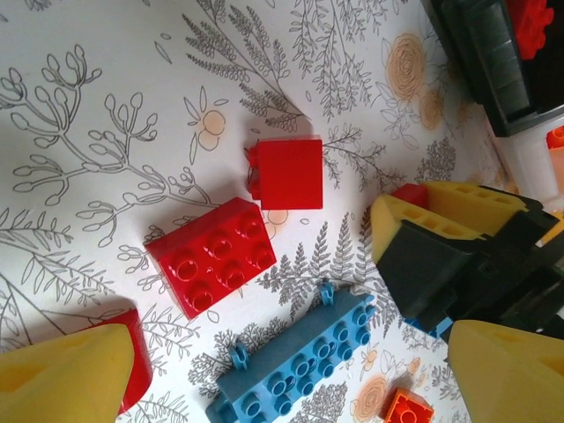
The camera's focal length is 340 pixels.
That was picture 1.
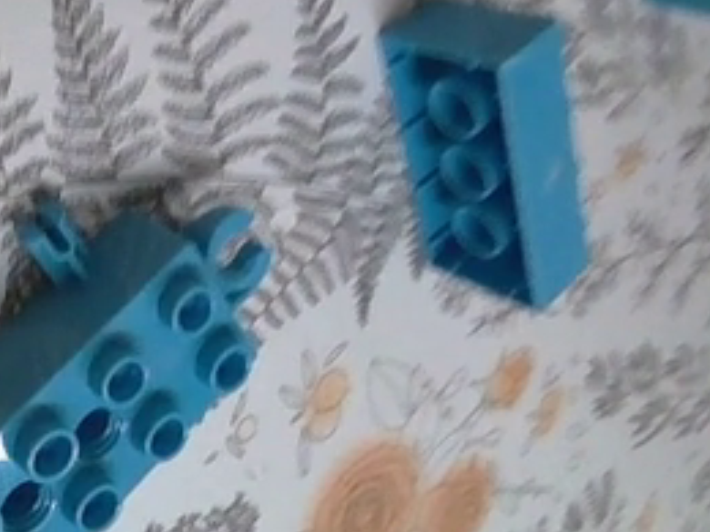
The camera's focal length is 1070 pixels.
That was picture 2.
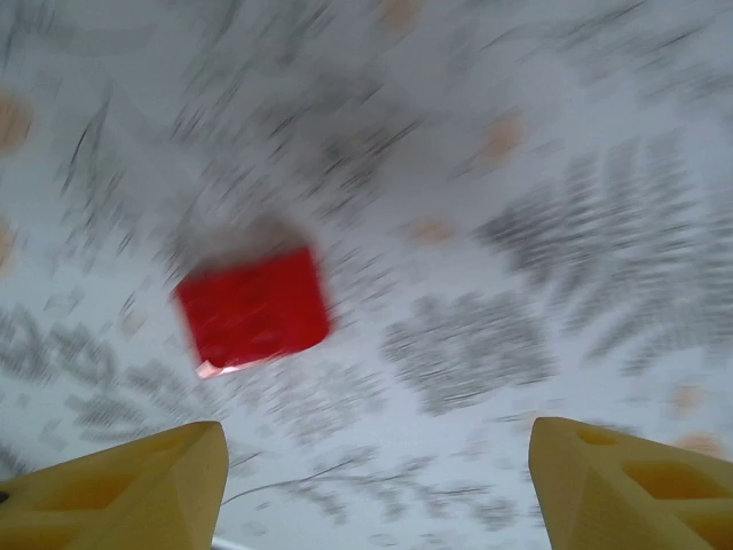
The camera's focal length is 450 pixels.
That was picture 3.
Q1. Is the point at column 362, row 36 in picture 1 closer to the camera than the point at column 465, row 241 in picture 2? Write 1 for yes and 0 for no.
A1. 1

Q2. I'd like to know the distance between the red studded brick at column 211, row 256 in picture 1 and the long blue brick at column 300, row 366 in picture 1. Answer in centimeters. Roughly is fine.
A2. 9 centimetres

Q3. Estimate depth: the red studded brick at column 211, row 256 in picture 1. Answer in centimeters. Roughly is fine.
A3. 14 centimetres

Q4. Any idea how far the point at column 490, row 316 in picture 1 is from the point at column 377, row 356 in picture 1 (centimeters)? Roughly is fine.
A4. 13 centimetres

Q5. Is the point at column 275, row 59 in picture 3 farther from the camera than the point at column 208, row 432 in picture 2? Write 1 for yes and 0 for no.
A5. 0

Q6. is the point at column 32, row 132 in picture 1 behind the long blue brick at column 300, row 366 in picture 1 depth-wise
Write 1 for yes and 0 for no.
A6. 0

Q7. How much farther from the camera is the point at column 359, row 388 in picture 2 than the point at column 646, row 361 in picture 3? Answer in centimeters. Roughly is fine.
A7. 6 centimetres

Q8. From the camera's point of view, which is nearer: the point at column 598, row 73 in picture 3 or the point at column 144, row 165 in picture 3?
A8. The point at column 144, row 165 in picture 3

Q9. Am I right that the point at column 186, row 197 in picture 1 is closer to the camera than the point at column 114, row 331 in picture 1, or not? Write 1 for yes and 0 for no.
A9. 0

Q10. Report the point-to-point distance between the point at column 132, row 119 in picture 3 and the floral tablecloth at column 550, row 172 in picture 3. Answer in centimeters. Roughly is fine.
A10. 15 centimetres

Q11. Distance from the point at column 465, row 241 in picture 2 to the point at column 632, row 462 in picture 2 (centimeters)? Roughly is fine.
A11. 16 centimetres

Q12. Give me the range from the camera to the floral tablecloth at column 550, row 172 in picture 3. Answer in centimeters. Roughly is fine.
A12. 17 centimetres

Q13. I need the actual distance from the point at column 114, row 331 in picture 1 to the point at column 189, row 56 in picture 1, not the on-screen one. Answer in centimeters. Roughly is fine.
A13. 11 centimetres

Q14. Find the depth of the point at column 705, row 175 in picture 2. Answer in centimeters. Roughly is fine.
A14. 35 centimetres

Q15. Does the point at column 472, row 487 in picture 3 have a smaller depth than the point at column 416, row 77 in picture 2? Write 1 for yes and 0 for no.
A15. 1

